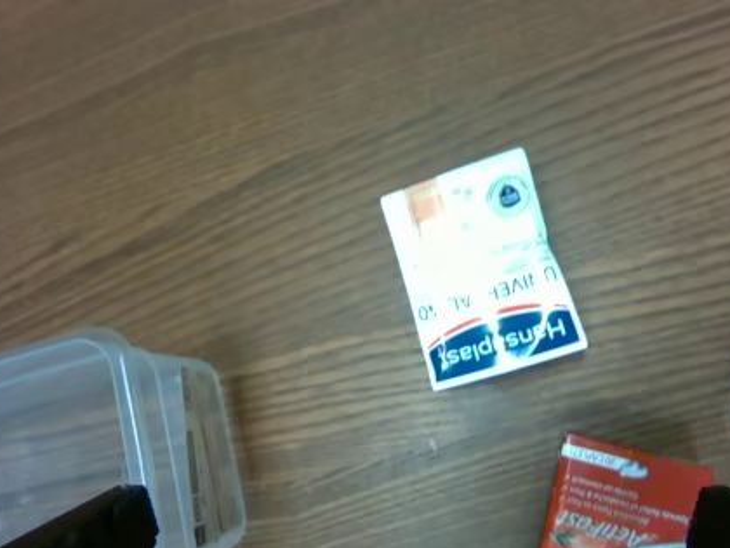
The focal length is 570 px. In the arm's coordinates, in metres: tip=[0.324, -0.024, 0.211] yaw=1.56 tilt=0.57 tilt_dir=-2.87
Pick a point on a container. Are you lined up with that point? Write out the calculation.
Container: at (4, 437)
Where the gripper would land: (486, 421)
Error right in the picture ≈ -0.318 m
Error up in the picture ≈ -0.018 m
Picture right, in the arm's axes = (cos(yaw), sin(yaw)) = (cos(1.56), sin(1.56)) = (0.011, 1.000)
Picture up, in the arm's axes = (-sin(yaw), cos(yaw)) = (-1.000, 0.011)
Move = error right × picture right + error up × picture up = -0.318 × (0.011, 1.000) + (-0.018) × (-1.000, 0.011) = (0.015, -0.318) m
Goal = tip + move = (0.324, -0.024) + (0.015, -0.318) = (0.339, -0.342) m
Length of the move = √(0.015² + (-0.318)²) = 0.318 m
Lined up (within 0.02 m)? 0.318 ≥ 0.02, so no
